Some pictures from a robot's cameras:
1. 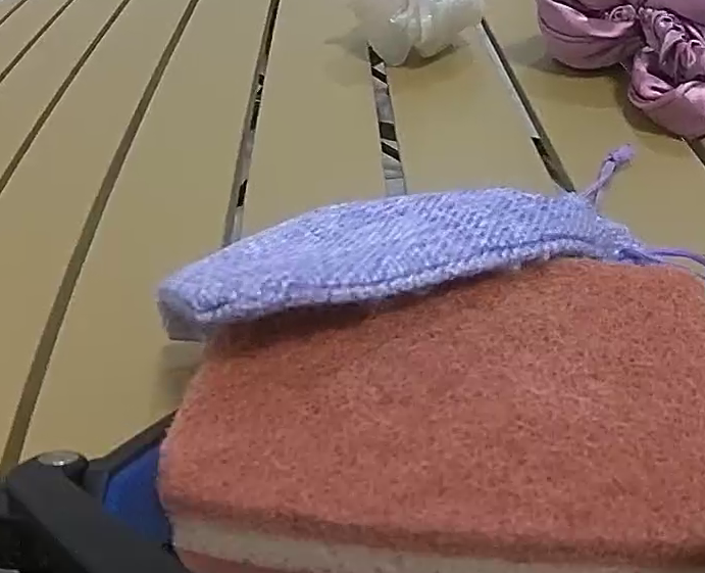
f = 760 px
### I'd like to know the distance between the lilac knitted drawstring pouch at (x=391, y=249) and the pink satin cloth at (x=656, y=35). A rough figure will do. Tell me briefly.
About 20 cm.

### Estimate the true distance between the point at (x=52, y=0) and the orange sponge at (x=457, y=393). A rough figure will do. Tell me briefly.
approx 57 cm

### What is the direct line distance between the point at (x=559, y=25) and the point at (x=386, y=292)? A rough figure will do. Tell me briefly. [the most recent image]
I get 22 cm.

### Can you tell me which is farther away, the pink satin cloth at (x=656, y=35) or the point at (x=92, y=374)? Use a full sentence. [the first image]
The pink satin cloth at (x=656, y=35) is the more distant one.

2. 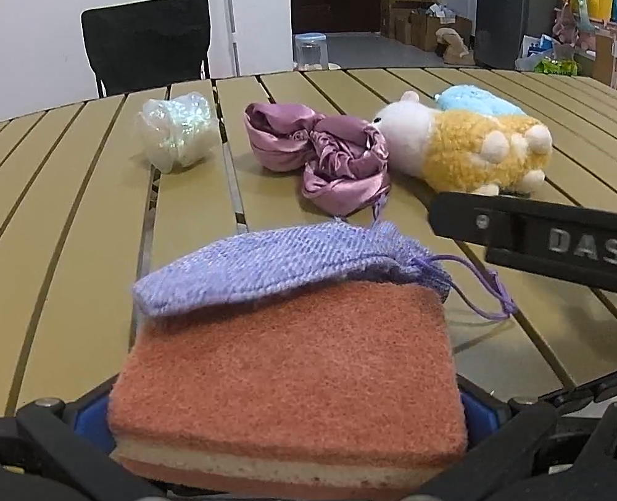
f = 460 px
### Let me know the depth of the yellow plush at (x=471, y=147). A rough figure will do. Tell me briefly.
Around 25 cm.

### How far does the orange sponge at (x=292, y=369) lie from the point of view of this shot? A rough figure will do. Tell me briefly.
Depth: 12 cm.

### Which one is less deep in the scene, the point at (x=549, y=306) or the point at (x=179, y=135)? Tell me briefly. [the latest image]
The point at (x=549, y=306) is the nearer one.

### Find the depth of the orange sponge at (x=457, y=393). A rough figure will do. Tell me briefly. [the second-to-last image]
Approximately 12 cm.

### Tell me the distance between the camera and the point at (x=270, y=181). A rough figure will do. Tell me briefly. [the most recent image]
Looks like 32 cm.

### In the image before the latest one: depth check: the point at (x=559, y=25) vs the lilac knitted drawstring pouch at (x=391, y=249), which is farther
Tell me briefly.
Farther: the point at (x=559, y=25)

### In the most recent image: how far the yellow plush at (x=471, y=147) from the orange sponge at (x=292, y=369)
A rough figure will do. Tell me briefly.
Somewhere around 19 cm.

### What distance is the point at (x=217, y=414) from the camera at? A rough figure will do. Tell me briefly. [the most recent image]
Its depth is about 10 cm.

